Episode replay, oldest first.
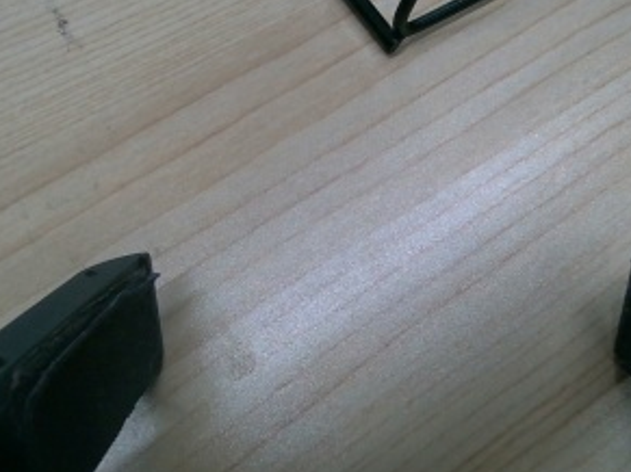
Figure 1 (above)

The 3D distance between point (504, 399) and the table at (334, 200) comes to 5.6 centimeters.
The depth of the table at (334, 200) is 11.0 centimeters.
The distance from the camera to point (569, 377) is 9.4 centimeters.
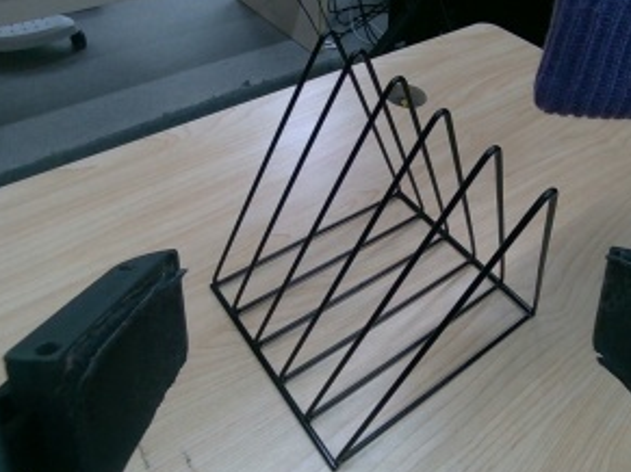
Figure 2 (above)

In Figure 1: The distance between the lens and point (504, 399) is 9.3 centimeters.
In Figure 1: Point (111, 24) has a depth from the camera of 12.9 centimeters.
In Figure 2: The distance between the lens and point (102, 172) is 44.0 centimeters.
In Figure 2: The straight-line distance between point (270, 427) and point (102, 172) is 28.4 centimeters.
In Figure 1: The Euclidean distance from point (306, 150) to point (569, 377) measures 7.7 centimeters.
